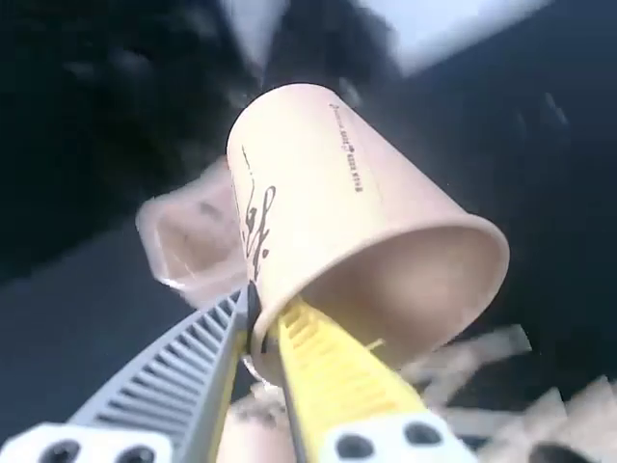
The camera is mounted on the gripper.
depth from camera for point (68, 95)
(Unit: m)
Point (68, 95) sits about 0.635 m away.
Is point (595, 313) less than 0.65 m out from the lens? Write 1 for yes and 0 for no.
1
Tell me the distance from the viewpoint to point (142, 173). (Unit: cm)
73.1 cm from the camera.
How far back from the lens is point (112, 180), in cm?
70.3 cm.
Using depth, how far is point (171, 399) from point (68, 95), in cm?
Around 66.7 cm.
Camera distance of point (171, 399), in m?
I'd estimate 0.085 m.
